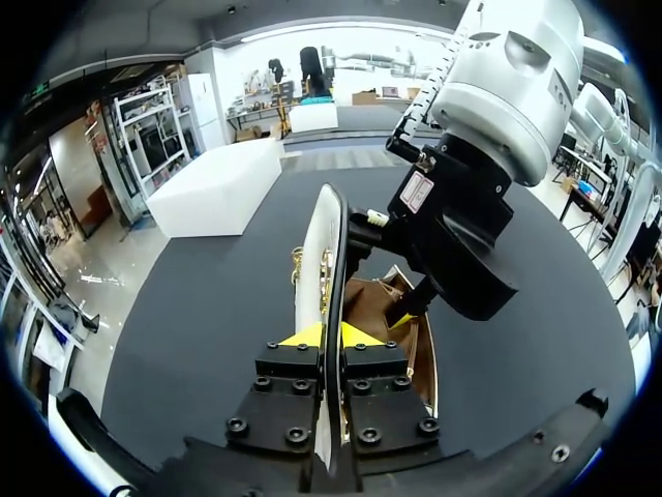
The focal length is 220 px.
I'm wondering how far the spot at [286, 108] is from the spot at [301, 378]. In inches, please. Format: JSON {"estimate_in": 213.1}
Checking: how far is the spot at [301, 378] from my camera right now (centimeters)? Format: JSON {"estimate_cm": 7.4}
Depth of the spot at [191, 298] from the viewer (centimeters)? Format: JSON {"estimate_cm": 38.2}
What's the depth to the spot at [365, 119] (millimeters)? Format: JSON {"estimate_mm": 1579}
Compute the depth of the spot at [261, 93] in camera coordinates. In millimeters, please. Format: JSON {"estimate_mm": 4270}
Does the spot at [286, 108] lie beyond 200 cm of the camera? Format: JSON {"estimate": true}
